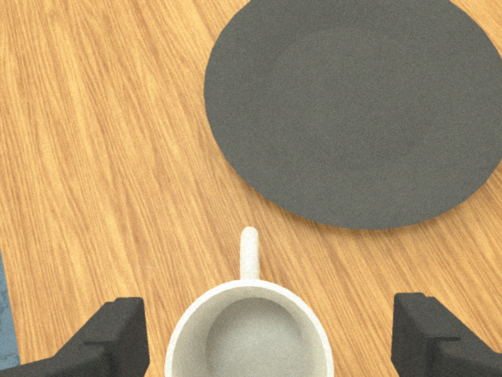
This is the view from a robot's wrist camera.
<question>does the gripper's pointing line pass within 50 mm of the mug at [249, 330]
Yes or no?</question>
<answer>no</answer>
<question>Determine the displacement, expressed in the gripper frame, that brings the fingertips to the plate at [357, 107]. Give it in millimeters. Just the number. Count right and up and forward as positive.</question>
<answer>[+83, +61, +244]</answer>
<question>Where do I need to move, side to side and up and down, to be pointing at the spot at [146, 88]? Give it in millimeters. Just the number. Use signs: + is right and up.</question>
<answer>[-112, +79]</answer>
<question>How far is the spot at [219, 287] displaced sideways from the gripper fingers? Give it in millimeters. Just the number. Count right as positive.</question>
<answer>-22</answer>
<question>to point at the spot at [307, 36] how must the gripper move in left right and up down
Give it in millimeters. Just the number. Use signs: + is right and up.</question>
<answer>[+42, +129]</answer>
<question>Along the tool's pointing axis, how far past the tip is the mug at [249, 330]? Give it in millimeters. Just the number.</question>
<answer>146</answer>
